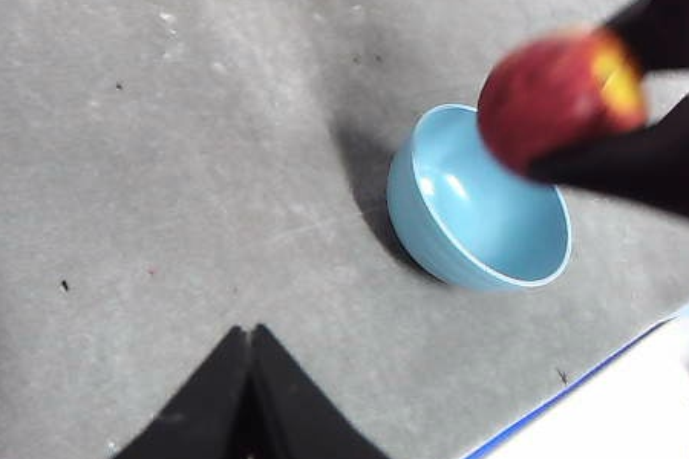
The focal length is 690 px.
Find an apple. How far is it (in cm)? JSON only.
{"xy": [564, 91], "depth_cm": 29.2}
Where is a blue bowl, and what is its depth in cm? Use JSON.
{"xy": [486, 228], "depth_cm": 46.2}
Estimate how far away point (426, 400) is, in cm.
38.7
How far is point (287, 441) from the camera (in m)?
0.08
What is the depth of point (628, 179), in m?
0.28
